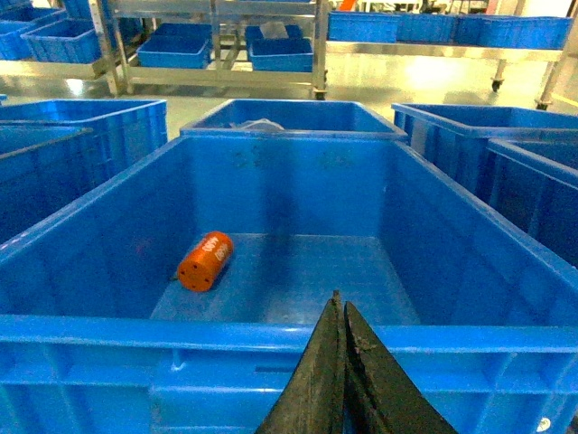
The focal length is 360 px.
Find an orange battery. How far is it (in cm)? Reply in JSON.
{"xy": [200, 268], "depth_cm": 42.6}
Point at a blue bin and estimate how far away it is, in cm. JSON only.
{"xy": [450, 135], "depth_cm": 63.1}
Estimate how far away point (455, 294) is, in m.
0.304
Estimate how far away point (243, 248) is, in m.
0.541
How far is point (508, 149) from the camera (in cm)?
49.4
